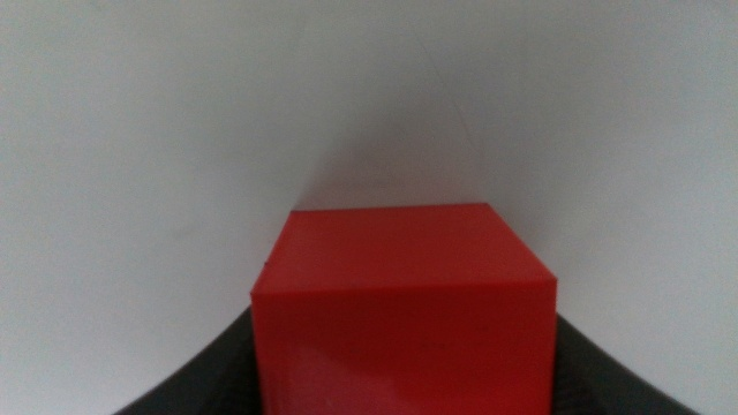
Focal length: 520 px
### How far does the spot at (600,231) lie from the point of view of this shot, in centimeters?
14.5 cm

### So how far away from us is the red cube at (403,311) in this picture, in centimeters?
9.2 cm

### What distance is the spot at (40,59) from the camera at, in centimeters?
12.4 cm

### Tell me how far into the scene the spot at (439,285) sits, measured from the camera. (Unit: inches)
3.6 in

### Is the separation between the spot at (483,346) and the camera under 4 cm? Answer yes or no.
no

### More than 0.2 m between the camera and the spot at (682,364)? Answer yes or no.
no

